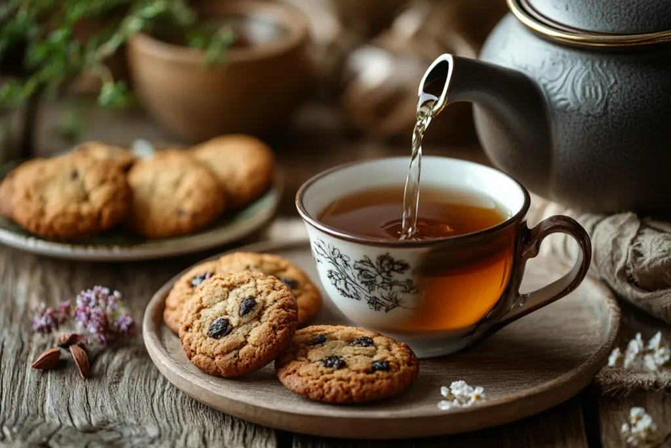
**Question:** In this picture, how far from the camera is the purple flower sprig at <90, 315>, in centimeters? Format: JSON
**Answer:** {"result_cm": 55.9}

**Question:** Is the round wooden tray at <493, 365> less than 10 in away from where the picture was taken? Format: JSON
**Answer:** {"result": false}

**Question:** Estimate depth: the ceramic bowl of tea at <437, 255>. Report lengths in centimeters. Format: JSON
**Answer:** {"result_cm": 48.8}

